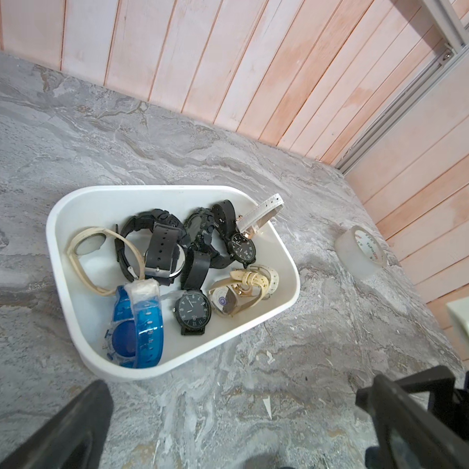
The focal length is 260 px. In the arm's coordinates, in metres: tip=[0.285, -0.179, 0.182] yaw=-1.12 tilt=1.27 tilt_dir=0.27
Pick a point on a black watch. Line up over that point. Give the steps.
Black watch: pixel (193, 305)
Spot straight below the gripper: (131, 449)
Gap right in the picture ≈ 0.029 m
Gap up in the picture ≈ 0.115 m
Picture right, in the arm's axes = (cos(yaw), sin(yaw)) = (cos(-1.12), sin(-1.12)) = (0.436, -0.900)
Picture up, in the arm's axes = (-sin(yaw), cos(yaw)) = (0.900, 0.436)
Move = gap right · picture right + gap up · picture up = 0.029 · (0.436, -0.900) + 0.115 · (0.900, 0.436) = (0.116, 0.024) m
Goal = tip + move = (0.285, -0.179) + (0.116, 0.024) = (0.401, -0.155) m
Distance to move = √(0.116² + 0.024²) = 0.118 m
Lined up to begin with (within 0.02 m)? 0.118 ≥ 0.02, so no
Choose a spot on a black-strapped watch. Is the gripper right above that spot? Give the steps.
Black-strapped watch: pixel (167, 246)
Spot straight below the gripper: (131, 449)
Gap right in the picture ≈ -0.023 m (measured in the arm's xy plane; from this camera angle, the point appears right of the landing spot)
Gap up in the picture ≈ 0.121 m
Picture right, in the arm's axes = (cos(yaw), sin(yaw)) = (cos(-1.12), sin(-1.12)) = (0.436, -0.900)
Picture up, in the arm's axes = (-sin(yaw), cos(yaw)) = (0.900, 0.436)
Move = gap right · picture right + gap up · picture up = -0.023 · (0.436, -0.900) + 0.121 · (0.900, 0.436) = (0.099, 0.073) m
Goal = tip + move = (0.285, -0.179) + (0.099, 0.073) = (0.384, -0.106) m
Distance to move = √(0.099² + 0.073²) = 0.123 m
Lined up (within 0.02 m)? 0.123 ≥ 0.02, so no
